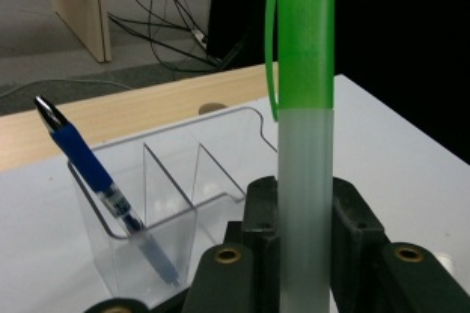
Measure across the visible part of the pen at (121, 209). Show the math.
Actual size ~ 13.8 cm
Endpoints: (36, 97), (178, 282)
Size in the image = sqrt((178 - 36)**2 + (282 - 97)**2) = 233 px
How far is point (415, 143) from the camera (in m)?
0.460
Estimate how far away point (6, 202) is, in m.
0.250
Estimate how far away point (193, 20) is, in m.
2.017
